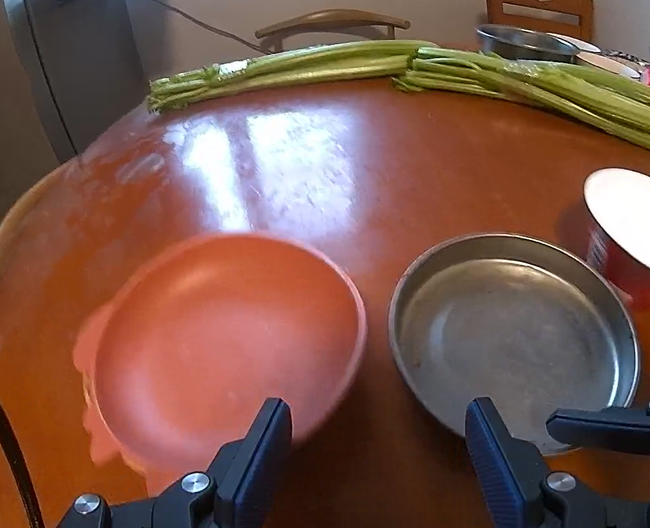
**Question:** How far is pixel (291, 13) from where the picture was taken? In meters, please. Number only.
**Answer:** 1.121

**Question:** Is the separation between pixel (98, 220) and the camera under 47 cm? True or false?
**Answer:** True

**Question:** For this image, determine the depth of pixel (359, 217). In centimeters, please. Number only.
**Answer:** 28.0

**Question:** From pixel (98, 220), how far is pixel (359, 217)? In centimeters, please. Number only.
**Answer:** 25.5

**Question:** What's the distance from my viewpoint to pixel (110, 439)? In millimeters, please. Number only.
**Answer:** 138

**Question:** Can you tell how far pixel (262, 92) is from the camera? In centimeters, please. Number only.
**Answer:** 49.3

